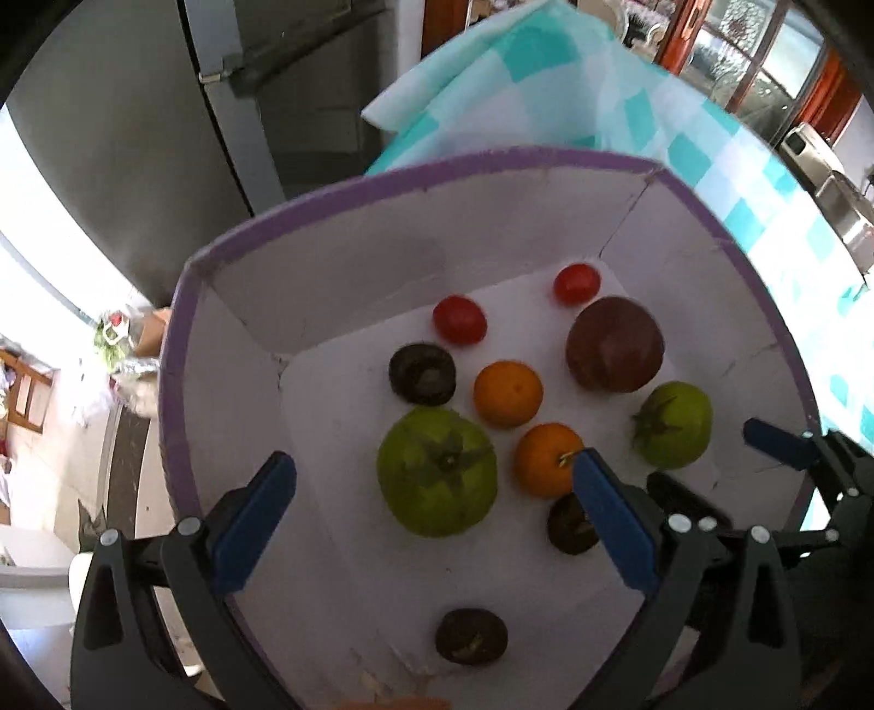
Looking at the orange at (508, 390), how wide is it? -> approx. 4.2 cm
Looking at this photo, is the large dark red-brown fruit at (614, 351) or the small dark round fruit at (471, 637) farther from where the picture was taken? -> the large dark red-brown fruit
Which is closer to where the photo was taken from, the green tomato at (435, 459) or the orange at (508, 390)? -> the green tomato
